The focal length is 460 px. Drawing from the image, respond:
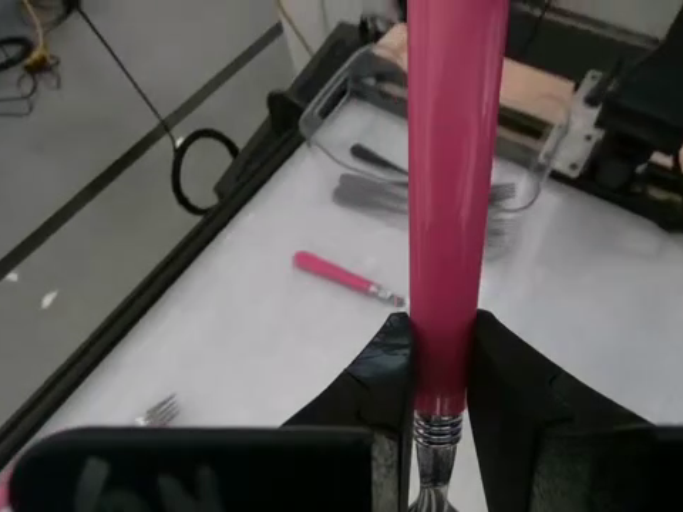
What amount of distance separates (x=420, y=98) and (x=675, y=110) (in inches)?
17.55

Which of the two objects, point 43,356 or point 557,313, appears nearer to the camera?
point 557,313

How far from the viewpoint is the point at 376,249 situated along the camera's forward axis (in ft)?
1.699

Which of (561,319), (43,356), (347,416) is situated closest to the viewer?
(347,416)

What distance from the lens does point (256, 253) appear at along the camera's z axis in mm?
534

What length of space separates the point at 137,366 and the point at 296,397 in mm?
166

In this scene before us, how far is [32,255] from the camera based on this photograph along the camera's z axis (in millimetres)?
1677

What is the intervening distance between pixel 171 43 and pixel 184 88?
356 millimetres

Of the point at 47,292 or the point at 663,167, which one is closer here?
the point at 663,167

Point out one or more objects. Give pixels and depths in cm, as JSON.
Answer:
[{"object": "slim pink-handled metal fork", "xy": [456, 171], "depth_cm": 7.9}]

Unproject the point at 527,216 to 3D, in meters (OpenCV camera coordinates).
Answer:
(0.217, -0.046, 0.518)

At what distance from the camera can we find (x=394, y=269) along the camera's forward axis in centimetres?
50.2

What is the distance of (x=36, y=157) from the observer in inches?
76.21

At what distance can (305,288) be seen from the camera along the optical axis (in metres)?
0.503

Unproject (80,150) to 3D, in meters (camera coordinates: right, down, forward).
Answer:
(-1.025, -0.419, 1.931)

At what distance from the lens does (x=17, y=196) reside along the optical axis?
1829 mm

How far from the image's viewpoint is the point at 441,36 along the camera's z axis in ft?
0.235

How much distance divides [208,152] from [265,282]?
4.159 feet
